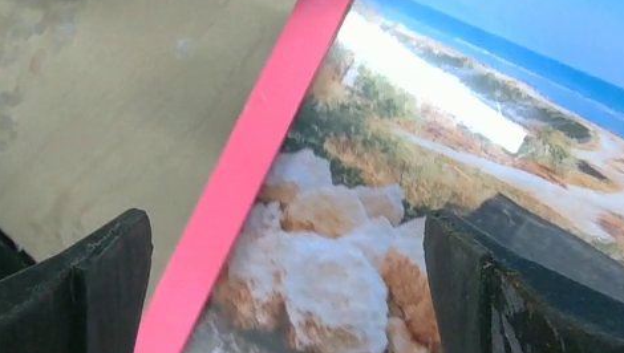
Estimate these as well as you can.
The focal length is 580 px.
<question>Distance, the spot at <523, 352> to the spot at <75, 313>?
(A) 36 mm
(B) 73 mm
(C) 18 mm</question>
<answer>B</answer>
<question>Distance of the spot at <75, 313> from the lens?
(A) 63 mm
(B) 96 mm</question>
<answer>B</answer>
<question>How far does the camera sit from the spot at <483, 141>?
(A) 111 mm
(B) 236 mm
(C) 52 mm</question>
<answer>B</answer>
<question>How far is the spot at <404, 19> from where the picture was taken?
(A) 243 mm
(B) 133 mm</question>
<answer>A</answer>
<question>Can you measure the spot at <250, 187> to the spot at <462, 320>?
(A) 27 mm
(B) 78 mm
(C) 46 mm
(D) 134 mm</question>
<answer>D</answer>
